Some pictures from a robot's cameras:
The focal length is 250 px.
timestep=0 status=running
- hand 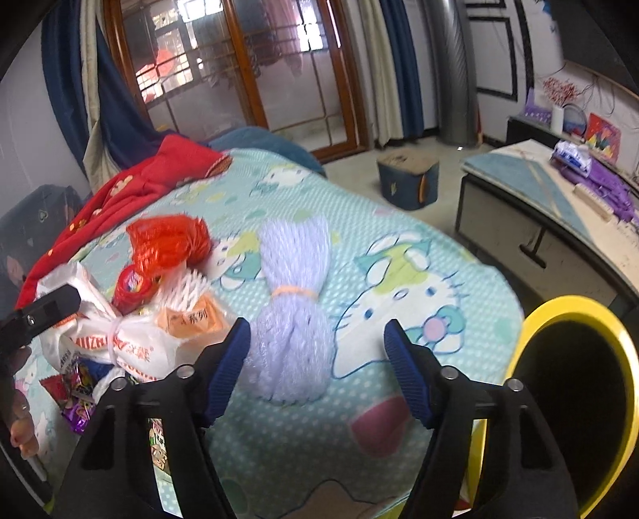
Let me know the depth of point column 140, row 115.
~98.5 cm
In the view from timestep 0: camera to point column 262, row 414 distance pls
~11.5 cm
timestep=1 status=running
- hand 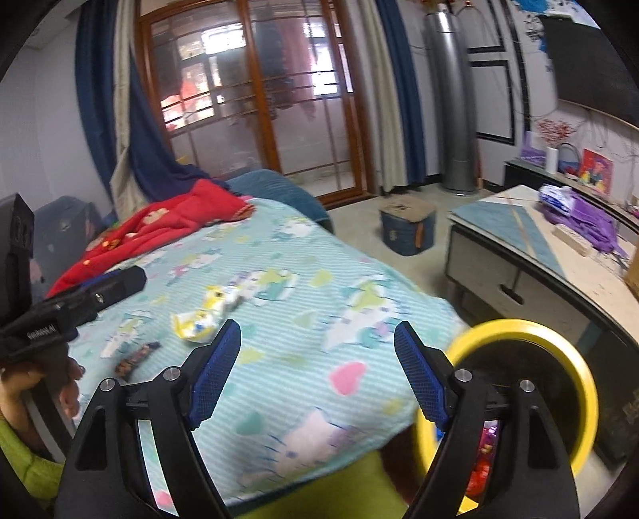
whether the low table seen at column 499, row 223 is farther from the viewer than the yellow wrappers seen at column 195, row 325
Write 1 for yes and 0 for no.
1
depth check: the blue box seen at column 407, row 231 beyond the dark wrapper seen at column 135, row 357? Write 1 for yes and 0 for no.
1
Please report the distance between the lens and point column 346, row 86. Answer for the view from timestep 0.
~164.8 cm
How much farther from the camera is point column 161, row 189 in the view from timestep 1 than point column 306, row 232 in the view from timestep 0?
103.3 cm
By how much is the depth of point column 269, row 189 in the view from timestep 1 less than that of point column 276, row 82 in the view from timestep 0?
33.1 cm
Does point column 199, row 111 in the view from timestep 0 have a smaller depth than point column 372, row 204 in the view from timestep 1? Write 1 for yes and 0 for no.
1
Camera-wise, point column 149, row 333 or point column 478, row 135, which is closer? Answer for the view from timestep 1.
Point column 149, row 333
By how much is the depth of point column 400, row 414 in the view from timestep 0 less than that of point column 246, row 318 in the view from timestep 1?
20.0 cm
